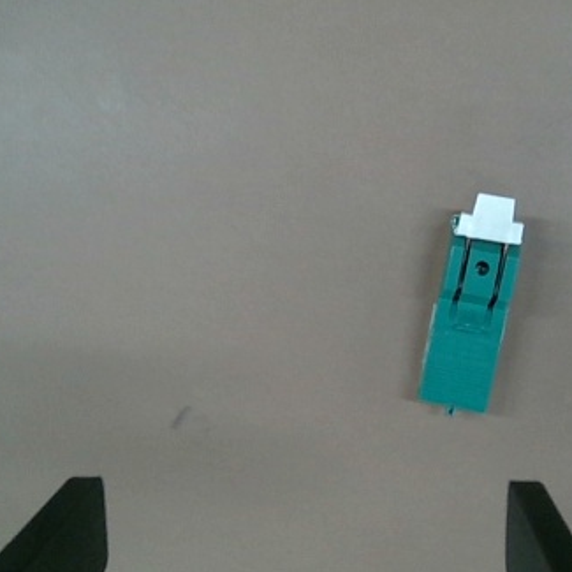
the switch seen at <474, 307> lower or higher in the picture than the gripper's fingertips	higher
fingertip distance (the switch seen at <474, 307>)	27.0 centimeters
